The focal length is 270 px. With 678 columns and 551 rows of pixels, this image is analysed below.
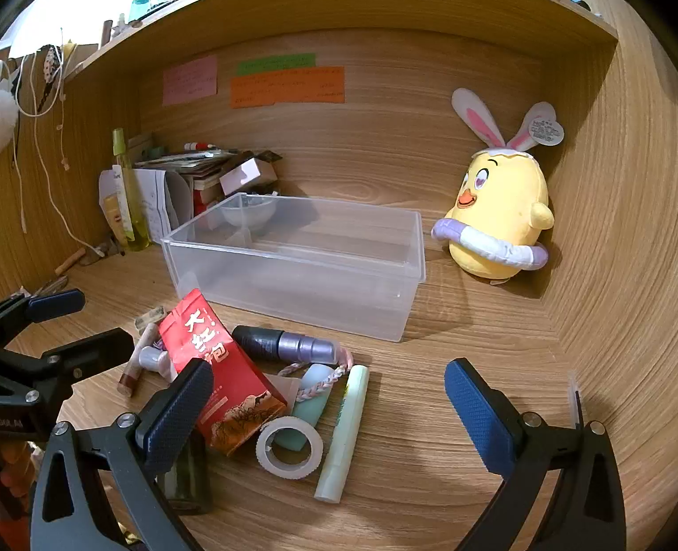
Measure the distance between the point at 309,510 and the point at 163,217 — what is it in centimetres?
42.8

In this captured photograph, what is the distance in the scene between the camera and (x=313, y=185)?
46.2 centimetres

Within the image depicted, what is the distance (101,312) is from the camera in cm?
24.9

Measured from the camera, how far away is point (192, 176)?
37.0 centimetres

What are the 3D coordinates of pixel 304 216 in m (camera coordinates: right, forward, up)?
(-0.048, 0.370, 0.081)

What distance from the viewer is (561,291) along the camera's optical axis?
25.6cm

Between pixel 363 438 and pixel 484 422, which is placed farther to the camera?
pixel 363 438

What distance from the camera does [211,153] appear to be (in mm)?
359

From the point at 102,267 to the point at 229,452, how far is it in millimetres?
415

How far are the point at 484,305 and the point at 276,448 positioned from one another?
27.4cm

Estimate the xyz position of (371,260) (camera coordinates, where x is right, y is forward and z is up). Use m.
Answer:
(0.045, 0.373, 0.020)

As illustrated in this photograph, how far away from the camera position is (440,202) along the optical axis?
429 mm

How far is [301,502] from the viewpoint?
0.402ft

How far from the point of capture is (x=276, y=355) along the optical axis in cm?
20.7

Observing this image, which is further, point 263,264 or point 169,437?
point 263,264

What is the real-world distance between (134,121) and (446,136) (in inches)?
25.56

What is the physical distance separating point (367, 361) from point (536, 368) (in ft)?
0.587

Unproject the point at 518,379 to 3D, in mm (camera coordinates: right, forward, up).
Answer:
(171, 203, -96)

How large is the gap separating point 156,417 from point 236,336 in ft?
0.505

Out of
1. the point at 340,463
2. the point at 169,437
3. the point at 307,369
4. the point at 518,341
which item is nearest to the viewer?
the point at 169,437

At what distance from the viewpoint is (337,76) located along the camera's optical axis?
354mm

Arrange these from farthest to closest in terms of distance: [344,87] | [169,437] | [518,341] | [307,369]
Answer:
1. [344,87]
2. [518,341]
3. [307,369]
4. [169,437]
